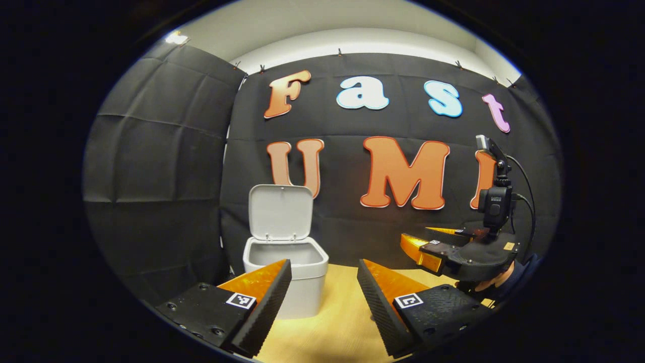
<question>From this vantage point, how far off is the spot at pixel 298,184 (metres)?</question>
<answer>around 0.797 m</answer>
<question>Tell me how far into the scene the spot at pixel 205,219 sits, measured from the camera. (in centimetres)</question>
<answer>around 73.3 cm</answer>
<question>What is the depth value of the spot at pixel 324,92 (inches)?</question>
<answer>around 29.4 in</answer>
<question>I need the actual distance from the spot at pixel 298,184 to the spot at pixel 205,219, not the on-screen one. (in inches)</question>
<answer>around 23.6 in</answer>
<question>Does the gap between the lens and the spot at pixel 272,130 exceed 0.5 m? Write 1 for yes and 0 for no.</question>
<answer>1</answer>
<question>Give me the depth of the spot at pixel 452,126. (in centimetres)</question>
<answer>around 50.8 cm</answer>
